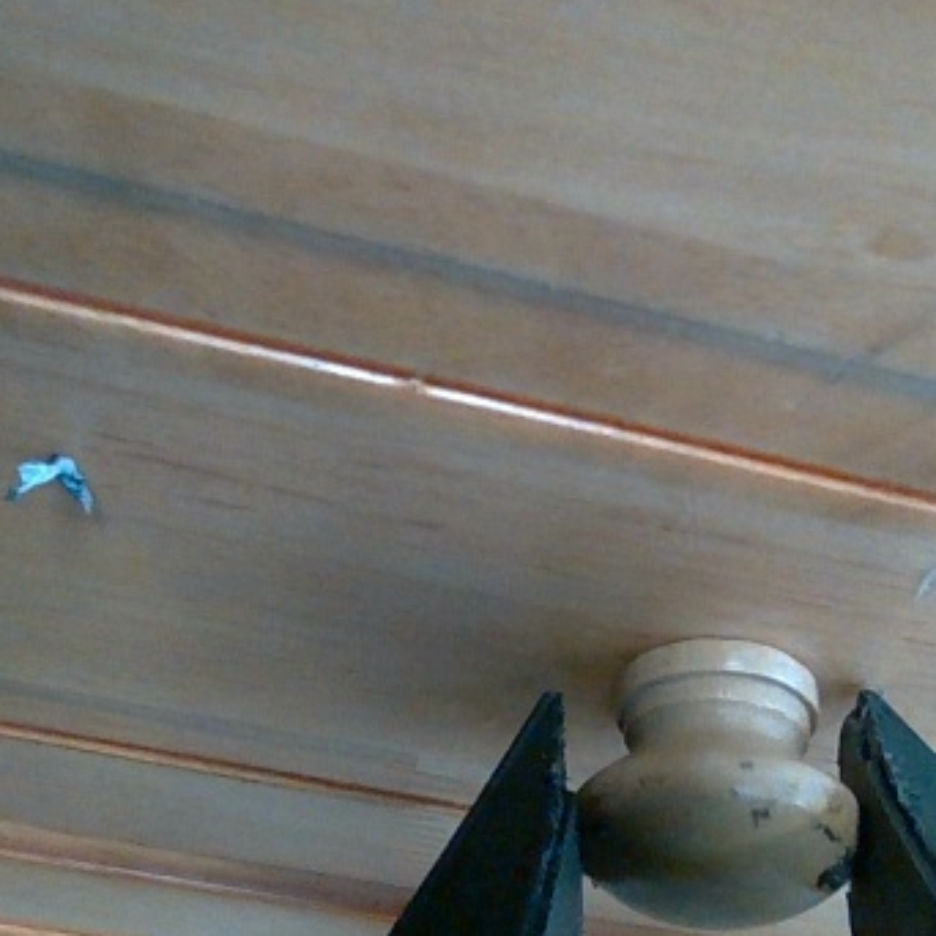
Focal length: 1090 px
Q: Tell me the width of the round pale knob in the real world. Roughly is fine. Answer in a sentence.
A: The width of the round pale knob is 2 cm.
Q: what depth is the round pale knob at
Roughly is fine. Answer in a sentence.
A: Along the camera's viewing axis, the round pale knob is 8 cm out.
